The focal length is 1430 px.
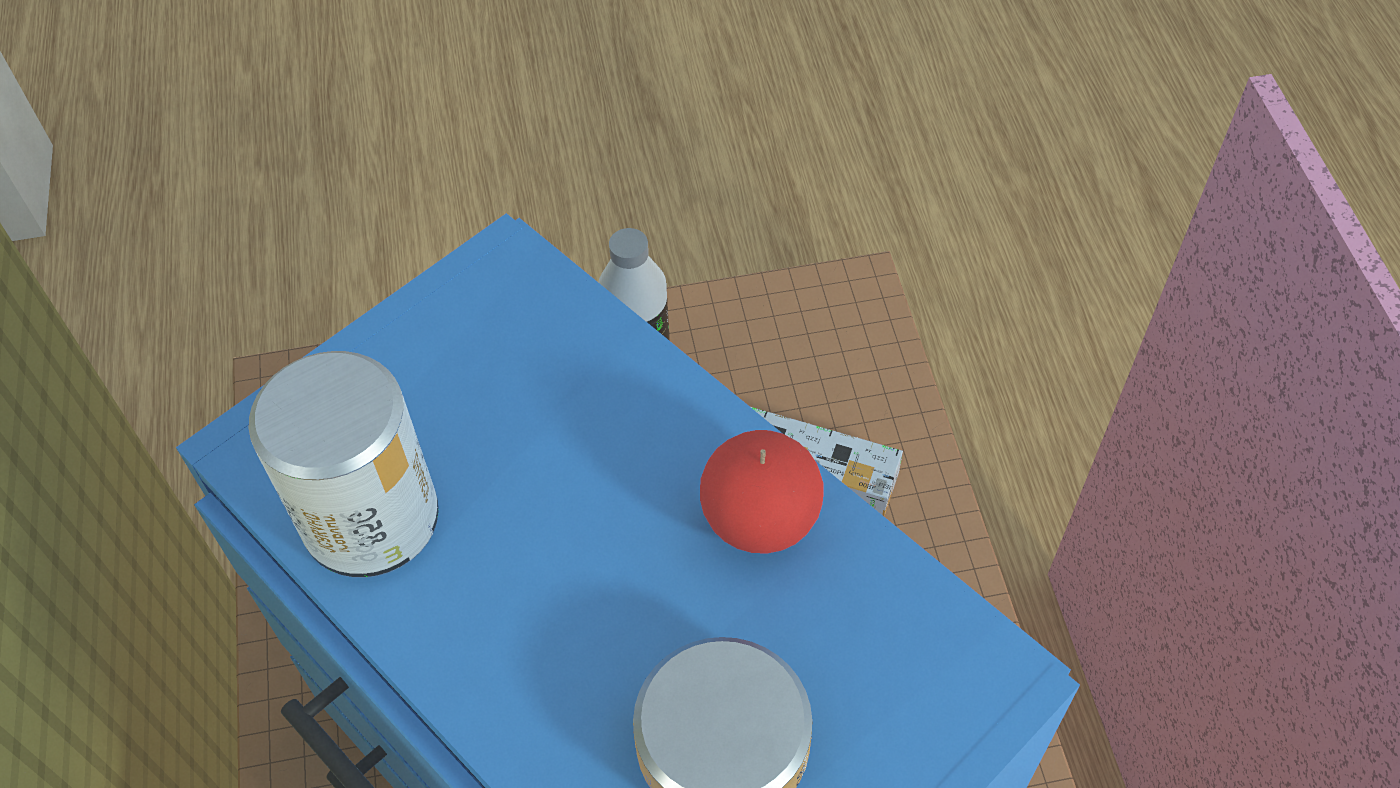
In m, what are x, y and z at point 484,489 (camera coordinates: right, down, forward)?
(-0.119, 0.053, 0.787)

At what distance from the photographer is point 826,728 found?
70.7cm

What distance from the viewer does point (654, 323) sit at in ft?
3.772

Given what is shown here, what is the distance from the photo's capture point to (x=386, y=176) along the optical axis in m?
2.443

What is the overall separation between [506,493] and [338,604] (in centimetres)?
10.6

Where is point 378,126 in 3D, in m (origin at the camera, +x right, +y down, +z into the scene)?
(-0.564, -0.470, 2.510)

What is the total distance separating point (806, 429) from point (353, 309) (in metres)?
1.305

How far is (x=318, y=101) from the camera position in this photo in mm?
2547

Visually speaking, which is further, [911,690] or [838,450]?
[838,450]

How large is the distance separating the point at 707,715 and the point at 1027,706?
16.3 centimetres

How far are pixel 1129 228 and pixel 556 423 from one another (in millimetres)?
1753

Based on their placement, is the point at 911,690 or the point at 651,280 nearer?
the point at 911,690

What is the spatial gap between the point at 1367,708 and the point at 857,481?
48.7 cm

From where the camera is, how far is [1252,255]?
1271 mm

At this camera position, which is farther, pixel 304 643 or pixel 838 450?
pixel 838 450

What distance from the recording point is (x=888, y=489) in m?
1.126

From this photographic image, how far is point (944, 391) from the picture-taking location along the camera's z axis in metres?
2.176

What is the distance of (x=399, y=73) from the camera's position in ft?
8.474

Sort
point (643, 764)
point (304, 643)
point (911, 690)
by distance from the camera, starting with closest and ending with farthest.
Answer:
point (643, 764) → point (911, 690) → point (304, 643)

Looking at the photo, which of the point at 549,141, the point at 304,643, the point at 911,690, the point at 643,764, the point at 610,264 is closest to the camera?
the point at 643,764

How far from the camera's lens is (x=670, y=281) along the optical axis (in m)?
2.304

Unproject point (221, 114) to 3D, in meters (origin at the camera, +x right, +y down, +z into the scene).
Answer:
(-0.848, -0.495, 2.533)

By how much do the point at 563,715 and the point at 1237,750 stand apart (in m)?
1.008
